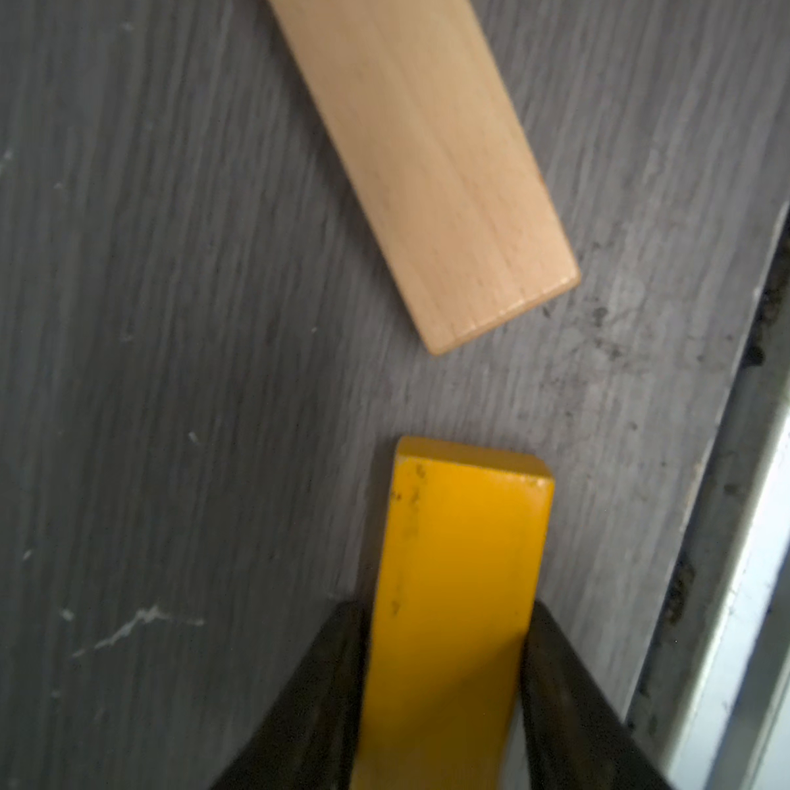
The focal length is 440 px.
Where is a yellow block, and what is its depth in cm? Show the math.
Pixel: (470, 498)
Edge pixels: (373, 612), (524, 633)
Apparent size = sqrt((524 - 373)^2 + (633 - 612)^2) = 152 px
True size: about 2.8 cm
Depth = focal length * true size / apparent size = 440 * 2.8 / 152 = 8.1 cm
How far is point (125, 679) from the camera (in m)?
0.100
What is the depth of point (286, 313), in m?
0.091
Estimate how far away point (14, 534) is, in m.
0.097
